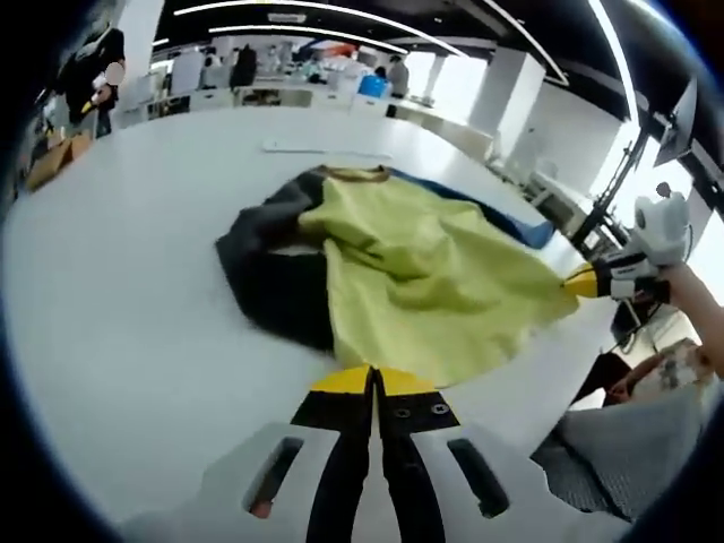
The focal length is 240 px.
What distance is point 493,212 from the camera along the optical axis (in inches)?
15.57

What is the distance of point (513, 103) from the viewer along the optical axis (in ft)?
8.837

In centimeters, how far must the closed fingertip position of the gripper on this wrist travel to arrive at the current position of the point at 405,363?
5.7

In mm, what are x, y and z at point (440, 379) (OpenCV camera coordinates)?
(54, 89, 170)

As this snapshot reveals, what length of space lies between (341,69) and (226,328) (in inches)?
104.40

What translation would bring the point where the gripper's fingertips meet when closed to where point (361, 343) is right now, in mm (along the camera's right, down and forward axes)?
(-6, 7, 52)

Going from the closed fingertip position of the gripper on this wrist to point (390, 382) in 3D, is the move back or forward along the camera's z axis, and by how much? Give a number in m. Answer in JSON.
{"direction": "back", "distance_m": 0.028}

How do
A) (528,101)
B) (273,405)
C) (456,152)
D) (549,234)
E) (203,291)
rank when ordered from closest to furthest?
(273,405)
(203,291)
(549,234)
(456,152)
(528,101)

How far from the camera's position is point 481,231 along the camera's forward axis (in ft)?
1.130

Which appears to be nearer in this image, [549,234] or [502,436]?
[502,436]

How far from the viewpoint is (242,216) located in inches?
9.06

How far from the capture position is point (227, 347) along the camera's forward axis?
0.507 feet

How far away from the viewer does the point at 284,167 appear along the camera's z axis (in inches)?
14.33

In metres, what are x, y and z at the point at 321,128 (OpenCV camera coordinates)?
(-0.143, -0.394, 0.591)

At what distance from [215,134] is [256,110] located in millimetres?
347

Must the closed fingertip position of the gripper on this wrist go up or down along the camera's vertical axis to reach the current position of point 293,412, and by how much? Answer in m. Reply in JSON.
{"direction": "down", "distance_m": 0.047}

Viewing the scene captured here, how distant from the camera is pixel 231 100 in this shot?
1.520 m

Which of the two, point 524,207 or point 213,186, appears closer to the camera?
point 213,186

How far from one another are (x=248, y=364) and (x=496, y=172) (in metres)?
3.557

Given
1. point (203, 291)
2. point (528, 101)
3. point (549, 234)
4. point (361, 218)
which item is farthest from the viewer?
point (528, 101)

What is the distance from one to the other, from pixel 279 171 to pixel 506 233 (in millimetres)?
411

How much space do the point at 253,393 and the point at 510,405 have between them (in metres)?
0.210

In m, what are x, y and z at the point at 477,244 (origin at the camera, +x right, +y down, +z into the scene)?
(0.132, -0.028, 0.279)

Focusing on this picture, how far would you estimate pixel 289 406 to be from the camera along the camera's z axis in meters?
0.136

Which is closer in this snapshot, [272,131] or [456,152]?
[272,131]

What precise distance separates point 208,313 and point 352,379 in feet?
0.480

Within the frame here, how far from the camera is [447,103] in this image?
4.301 metres
